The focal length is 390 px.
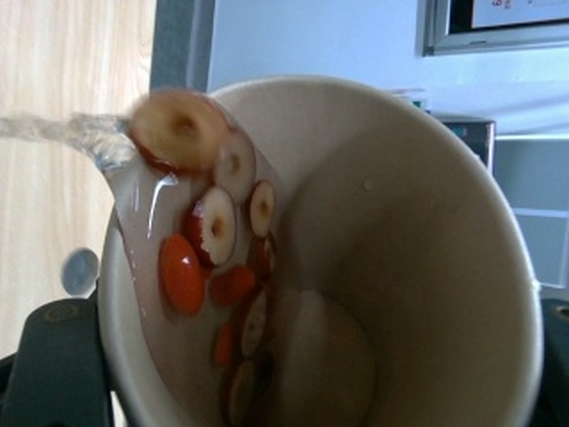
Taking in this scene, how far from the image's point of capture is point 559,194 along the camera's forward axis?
182.4 centimetres

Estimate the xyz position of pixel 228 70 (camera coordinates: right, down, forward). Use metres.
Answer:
(-0.234, -0.592, 1.582)

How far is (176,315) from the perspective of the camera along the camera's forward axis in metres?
0.082

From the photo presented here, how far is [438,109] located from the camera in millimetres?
1585

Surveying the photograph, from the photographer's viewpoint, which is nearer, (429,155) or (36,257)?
(429,155)

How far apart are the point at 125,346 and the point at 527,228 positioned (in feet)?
7.008

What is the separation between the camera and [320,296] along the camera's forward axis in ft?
0.547

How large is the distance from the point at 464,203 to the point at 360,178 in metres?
0.036

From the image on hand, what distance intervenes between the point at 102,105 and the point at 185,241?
1.235 ft

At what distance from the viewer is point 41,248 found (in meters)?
0.337

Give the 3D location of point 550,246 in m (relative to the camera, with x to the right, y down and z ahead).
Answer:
(1.210, 0.150, 1.839)

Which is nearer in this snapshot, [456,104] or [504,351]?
[504,351]

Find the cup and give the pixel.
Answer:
(416, 248)

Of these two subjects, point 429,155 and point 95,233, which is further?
point 95,233

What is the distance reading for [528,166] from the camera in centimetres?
185.4

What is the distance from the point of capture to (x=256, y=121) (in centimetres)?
10.0

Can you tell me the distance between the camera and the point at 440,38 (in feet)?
4.374

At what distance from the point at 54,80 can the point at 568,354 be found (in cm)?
40.0
